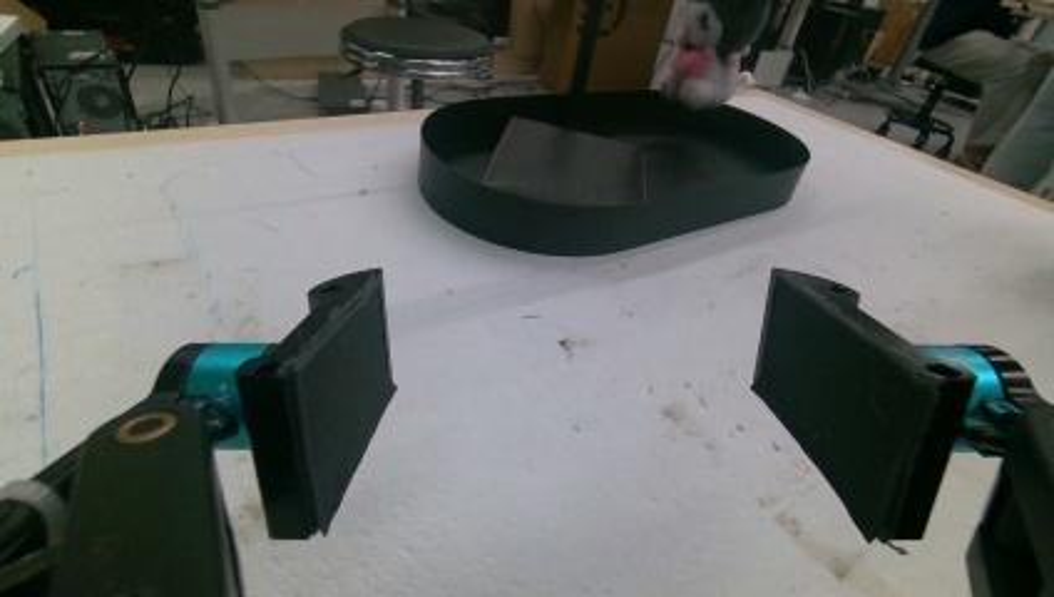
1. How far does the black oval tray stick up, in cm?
3.2
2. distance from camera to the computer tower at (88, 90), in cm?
123.1
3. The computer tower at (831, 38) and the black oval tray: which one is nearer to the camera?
black oval tray
